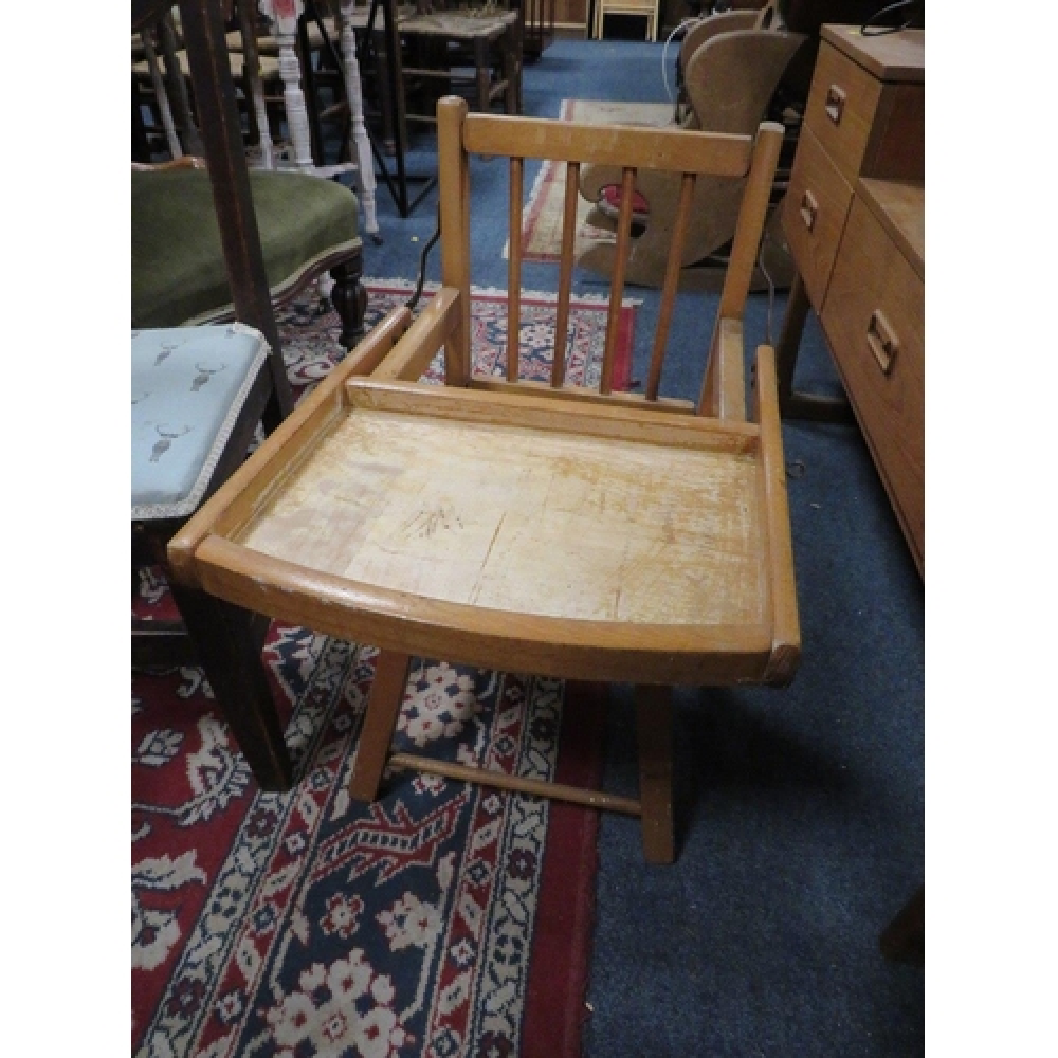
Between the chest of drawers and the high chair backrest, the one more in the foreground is the high chair backrest.
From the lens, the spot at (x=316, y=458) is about 78.5 cm away.
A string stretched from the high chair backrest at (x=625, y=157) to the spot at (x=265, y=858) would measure 76.5 cm.
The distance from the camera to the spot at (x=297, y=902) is 91.2 cm.
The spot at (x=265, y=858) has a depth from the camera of 94.4 cm.
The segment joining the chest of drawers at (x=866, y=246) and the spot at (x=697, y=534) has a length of 52.9 cm.
